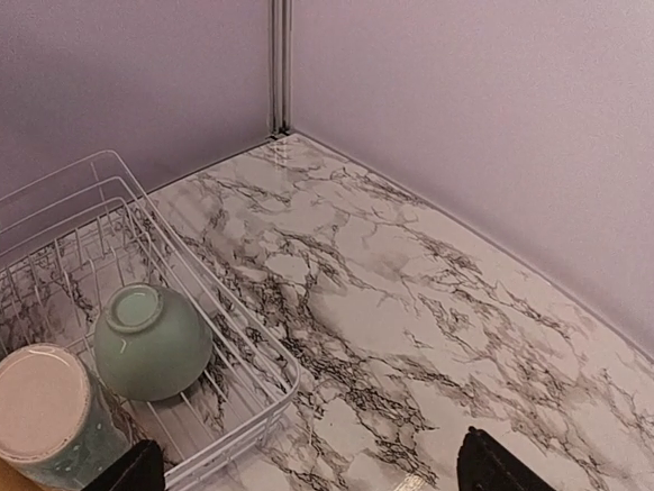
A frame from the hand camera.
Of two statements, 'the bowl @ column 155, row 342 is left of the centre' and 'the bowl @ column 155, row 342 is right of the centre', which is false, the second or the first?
The second.
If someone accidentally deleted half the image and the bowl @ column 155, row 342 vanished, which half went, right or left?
Left.
